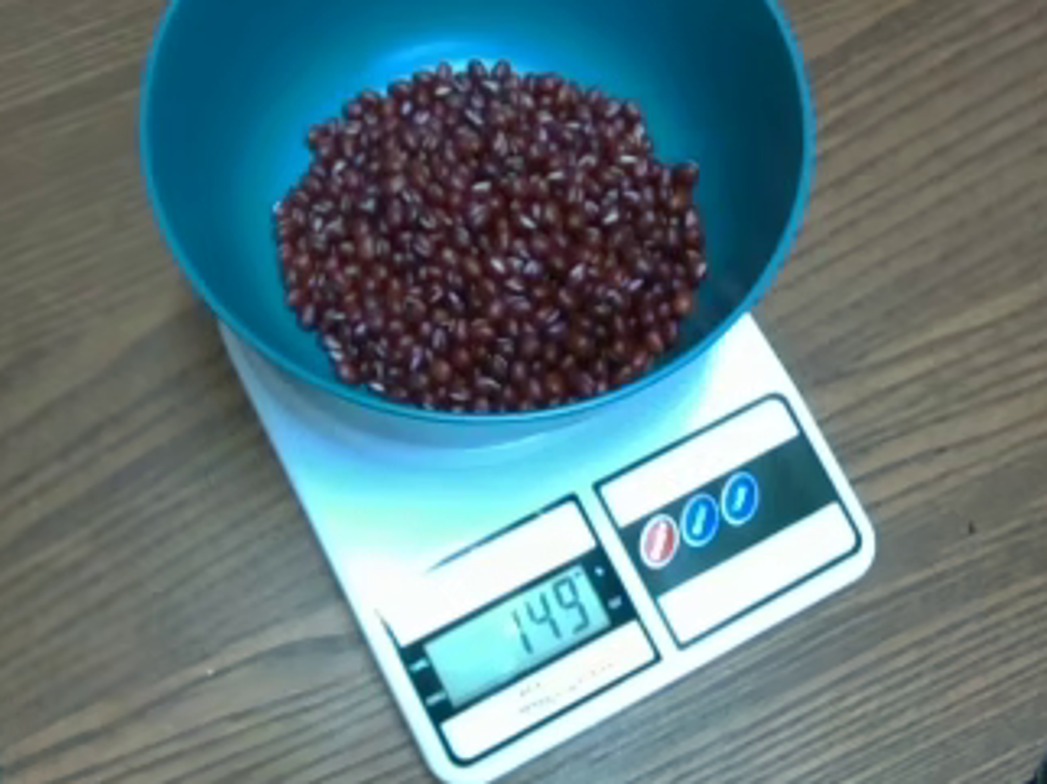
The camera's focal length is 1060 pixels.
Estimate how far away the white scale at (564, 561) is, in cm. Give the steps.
Physical size: about 15.2 cm
Edge pixels: (335, 568), (769, 351)
Size in pixels = sqrt((769 - 335)^2 + (568 - 351)^2) = 485 px
Distance = focal length * physical size / size in pixels = 1060 * 15.2 / 485 = 33.2 cm
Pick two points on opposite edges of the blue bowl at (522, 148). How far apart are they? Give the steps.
Physical size: about 16.8 cm
Edge pixels: (144, 148), (811, 148)
Size in pixels = 811 - 144 = 667 px
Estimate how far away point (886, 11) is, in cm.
41.0
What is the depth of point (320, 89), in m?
0.326
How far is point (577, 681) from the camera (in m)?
0.312
